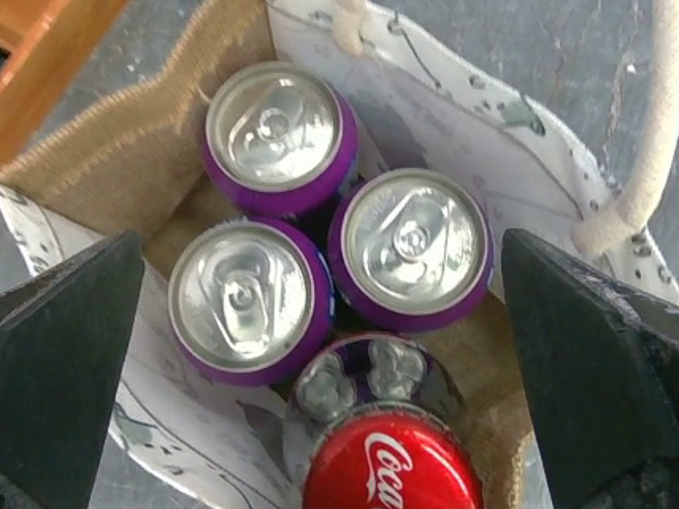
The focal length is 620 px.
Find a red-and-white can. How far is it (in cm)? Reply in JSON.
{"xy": [384, 473], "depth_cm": 8.9}
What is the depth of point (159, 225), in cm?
32.0
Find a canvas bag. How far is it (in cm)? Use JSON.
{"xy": [122, 168], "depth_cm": 24.1}
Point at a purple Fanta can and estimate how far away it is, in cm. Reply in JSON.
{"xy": [249, 290], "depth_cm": 22.6}
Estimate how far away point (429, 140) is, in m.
0.26
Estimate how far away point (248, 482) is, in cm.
19.6
